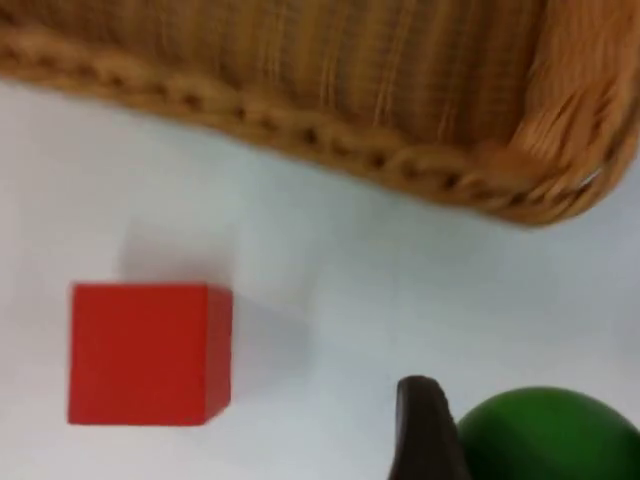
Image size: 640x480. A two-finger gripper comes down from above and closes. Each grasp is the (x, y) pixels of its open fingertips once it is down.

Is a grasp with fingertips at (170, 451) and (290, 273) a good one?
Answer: No

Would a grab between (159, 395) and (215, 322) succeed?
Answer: No

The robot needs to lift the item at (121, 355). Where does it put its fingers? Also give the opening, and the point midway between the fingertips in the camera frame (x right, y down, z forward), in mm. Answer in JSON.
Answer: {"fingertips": [[47, 372], [273, 335]], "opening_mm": 86, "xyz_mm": [-60, 37, 232]}

